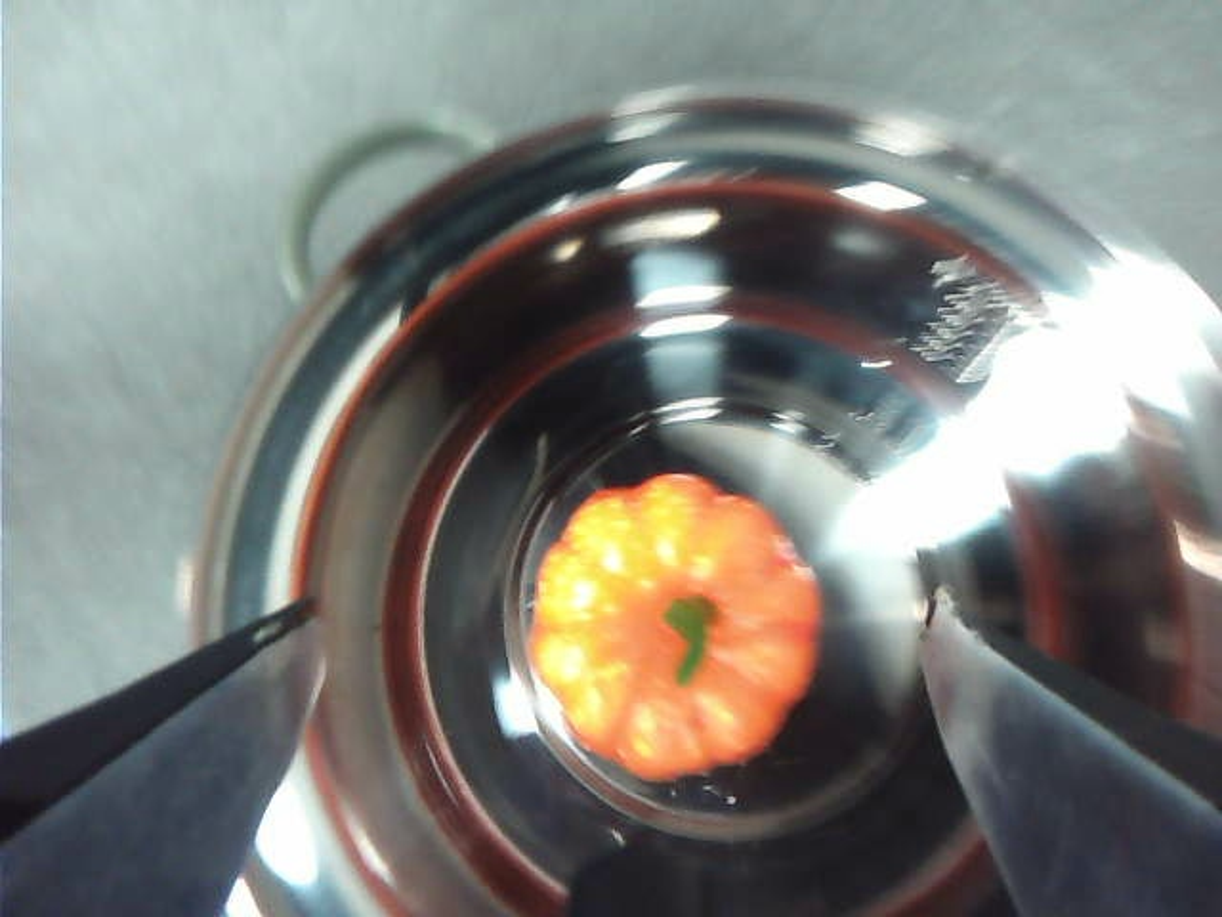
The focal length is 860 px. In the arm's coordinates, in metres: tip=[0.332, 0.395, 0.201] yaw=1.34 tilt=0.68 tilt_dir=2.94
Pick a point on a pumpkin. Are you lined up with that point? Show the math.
Pumpkin: pixel (678, 625)
Spot straight below the gripper: (631, 659)
Gap right in the image ≈ 0.012 m
Gap up in the image ≈ 0.008 m
Image right, in the arm's axes = (cos(yaw), sin(yaw)) = (cos(1.34), sin(1.34)) = (0.229, 0.973)
Image up, in the arm's axes = (-sin(yaw), cos(yaw)) = (-0.973, 0.229)
Move = gap right · image right + gap up · image up = 0.012 · (0.229, 0.973) + 0.008 · (-0.973, 0.229) = (-0.005, 0.014) m
Target = tip + move = (0.332, 0.395) + (-0.005, 0.014) = (0.327, 0.409) m
Distance to move = √((-0.005)² + 0.014²) = 0.015 m
Lined up (within 0.02 m)? 0.015 < 0.02, so yes
